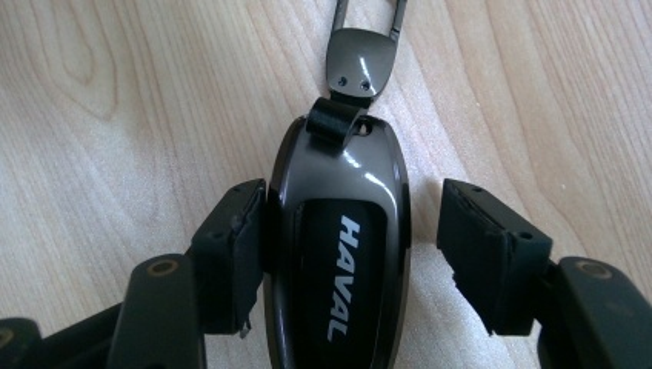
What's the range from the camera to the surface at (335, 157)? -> 7.7 centimeters.
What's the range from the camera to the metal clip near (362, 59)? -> 9.9 centimeters.
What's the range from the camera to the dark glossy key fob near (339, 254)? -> 8.0 centimeters.
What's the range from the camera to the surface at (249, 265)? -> 7.1 centimeters.
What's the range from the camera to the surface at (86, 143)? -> 10.7 centimeters.
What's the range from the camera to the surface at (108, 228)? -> 10.7 centimeters.
